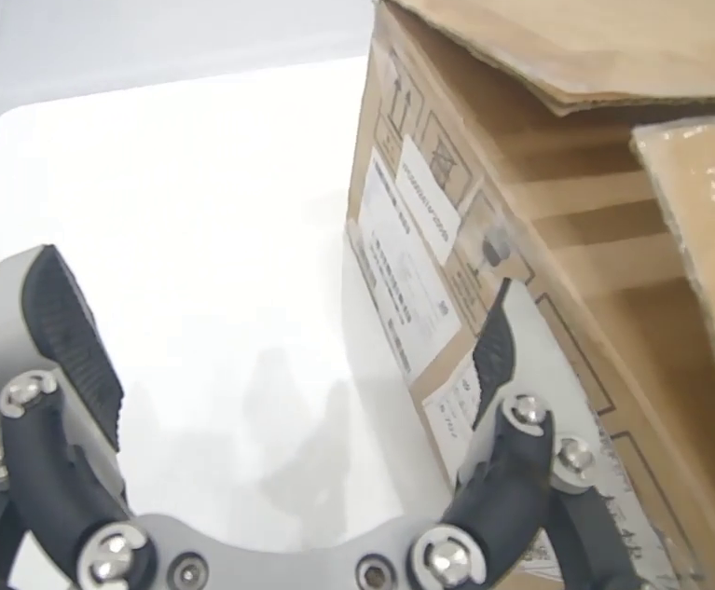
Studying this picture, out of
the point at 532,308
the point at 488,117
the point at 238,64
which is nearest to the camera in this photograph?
the point at 532,308

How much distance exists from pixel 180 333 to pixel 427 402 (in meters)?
0.15

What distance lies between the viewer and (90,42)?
1.32m

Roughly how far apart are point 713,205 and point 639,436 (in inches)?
2.15

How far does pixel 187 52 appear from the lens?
1.34 meters

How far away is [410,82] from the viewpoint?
17.0 cm

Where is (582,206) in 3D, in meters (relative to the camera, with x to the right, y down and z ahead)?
(0.065, -0.026, 0.139)

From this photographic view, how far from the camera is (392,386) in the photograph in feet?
0.90

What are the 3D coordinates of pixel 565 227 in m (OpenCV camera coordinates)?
(0.058, -0.019, 0.134)

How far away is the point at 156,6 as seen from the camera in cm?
144.5

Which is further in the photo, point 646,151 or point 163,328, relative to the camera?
point 163,328

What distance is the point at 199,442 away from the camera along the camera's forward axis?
242mm

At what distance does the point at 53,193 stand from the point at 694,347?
0.37 meters

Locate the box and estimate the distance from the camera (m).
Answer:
(607, 218), 0.138 m

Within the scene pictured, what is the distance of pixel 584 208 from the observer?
0.14m

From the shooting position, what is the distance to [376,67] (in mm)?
197

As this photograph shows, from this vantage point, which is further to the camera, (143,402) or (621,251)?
(143,402)

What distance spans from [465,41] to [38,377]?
142 millimetres
